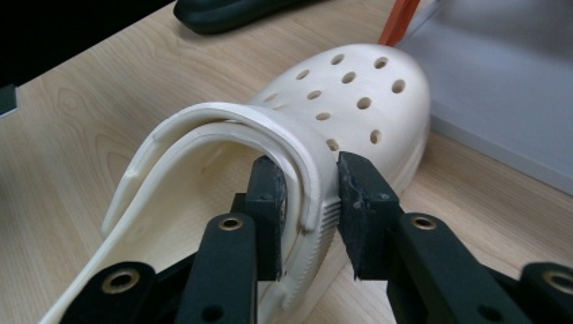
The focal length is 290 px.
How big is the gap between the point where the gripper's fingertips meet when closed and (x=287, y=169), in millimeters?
23

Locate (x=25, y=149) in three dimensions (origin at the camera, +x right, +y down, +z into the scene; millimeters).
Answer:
(-231, -11, 258)

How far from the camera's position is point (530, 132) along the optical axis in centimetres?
18.6

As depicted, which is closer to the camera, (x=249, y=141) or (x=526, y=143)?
(x=249, y=141)

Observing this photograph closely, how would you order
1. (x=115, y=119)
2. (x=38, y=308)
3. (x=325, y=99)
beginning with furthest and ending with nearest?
(x=115, y=119) > (x=38, y=308) > (x=325, y=99)

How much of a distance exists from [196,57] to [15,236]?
20.9 cm

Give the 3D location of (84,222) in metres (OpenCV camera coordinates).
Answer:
(-0.142, 0.043, 0.206)

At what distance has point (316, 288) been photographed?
0.16m

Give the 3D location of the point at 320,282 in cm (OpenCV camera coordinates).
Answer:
(1.9, 6.6, 15.9)

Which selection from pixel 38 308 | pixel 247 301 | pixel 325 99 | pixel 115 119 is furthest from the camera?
pixel 115 119

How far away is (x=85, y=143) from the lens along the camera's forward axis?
0.25 meters

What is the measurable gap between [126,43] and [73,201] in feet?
0.66

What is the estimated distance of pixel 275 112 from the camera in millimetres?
99

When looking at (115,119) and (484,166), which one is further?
(115,119)

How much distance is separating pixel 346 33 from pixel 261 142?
234 mm

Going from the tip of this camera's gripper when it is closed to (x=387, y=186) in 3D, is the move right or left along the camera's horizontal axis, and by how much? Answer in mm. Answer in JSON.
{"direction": "right", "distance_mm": 18}

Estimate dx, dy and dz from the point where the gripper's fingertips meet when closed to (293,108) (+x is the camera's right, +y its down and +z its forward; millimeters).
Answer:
(-5, -32, 27)

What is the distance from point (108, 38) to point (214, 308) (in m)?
0.39

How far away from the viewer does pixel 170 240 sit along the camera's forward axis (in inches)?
6.06

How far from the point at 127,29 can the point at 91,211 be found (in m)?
0.24

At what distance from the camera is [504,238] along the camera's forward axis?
0.16 metres

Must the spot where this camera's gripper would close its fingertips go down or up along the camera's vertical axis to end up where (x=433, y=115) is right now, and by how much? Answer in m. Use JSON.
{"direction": "up", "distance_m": 0.039}

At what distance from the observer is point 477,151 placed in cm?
19.3

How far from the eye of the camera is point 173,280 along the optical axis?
2.51 inches

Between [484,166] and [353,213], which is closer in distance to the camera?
[353,213]

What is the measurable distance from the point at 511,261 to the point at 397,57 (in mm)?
125

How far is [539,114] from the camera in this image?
7.59 inches
